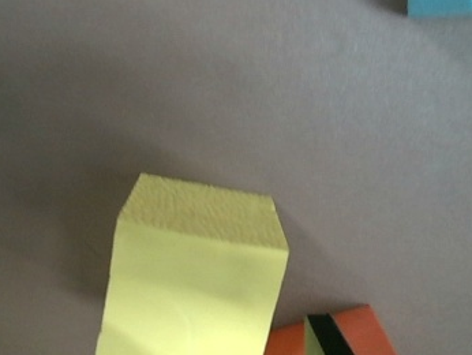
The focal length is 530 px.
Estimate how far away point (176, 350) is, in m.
0.183
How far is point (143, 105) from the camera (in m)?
0.233
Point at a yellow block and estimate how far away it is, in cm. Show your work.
Pixel: (199, 250)
Edge pixels: (111, 274), (274, 306)
Apparent size = √((274 − 111)² + (306 − 274)²) = 166 px
Real size ≈ 5.7 cm
Distance from the camera = focal length × real size / apparent size = 530 × 5.7 / 166 = 18.2 cm
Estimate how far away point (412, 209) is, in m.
0.233
